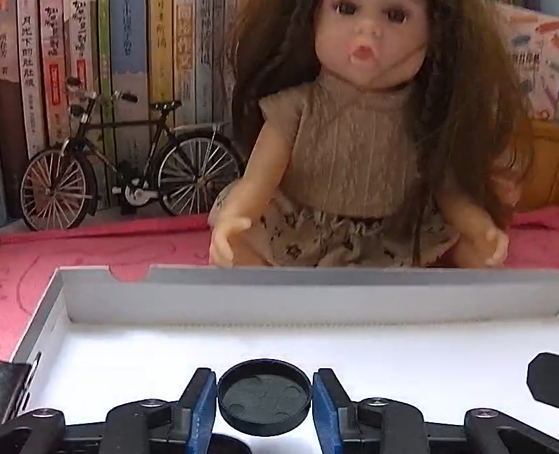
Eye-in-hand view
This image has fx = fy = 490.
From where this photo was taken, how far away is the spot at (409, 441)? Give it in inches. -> Roughly 3.3 inches from the viewpoint.
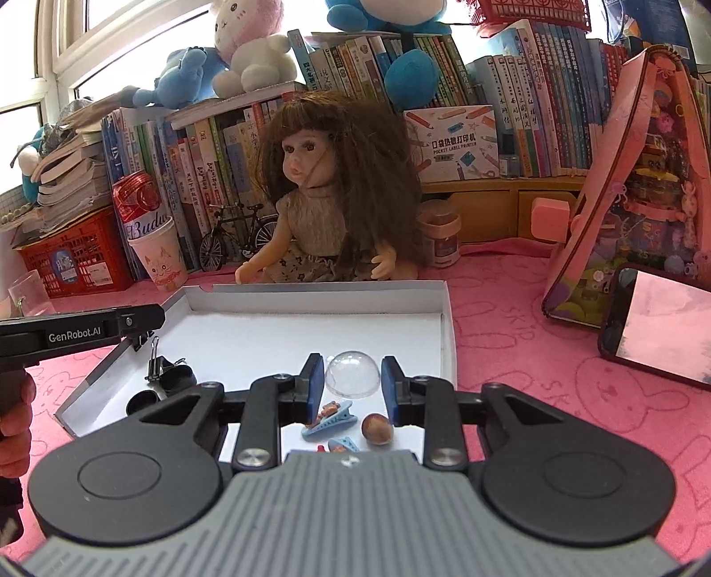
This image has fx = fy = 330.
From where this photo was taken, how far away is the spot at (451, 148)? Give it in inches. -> Roughly 15.1 inches from the viewpoint.
